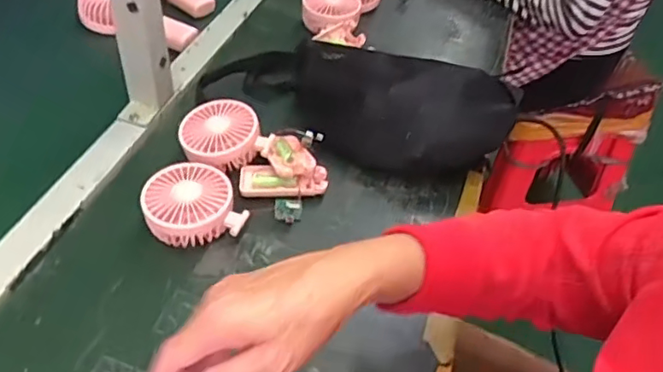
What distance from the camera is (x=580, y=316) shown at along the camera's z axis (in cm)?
39.4

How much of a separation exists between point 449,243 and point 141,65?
43.9 cm

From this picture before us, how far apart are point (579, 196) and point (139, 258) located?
3.470 feet

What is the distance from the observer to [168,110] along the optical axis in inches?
27.74

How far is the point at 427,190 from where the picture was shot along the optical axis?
24.91 inches

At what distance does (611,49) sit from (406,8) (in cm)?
39.1

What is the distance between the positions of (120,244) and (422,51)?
0.53 metres

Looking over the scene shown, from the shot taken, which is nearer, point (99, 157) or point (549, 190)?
point (99, 157)

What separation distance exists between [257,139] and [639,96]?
85.3 centimetres

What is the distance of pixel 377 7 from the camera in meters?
0.90

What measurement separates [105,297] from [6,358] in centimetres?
9.0

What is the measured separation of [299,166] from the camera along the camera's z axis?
2.006 feet

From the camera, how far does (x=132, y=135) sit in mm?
660

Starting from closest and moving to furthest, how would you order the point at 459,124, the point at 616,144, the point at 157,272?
the point at 157,272 < the point at 459,124 < the point at 616,144

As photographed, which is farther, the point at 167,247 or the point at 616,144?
the point at 616,144

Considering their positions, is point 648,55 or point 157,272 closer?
point 157,272

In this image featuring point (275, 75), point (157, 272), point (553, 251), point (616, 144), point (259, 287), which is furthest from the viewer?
point (616, 144)

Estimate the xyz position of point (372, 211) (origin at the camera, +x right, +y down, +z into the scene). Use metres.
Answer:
(0.045, 0.028, 0.621)

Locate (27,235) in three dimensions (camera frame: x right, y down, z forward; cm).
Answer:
(-29.6, 4.9, 54.7)

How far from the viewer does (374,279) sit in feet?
1.11

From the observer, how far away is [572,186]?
1264 millimetres

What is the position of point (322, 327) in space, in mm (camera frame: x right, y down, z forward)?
(-5, 81, 321)

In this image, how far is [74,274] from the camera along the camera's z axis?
20.87 inches
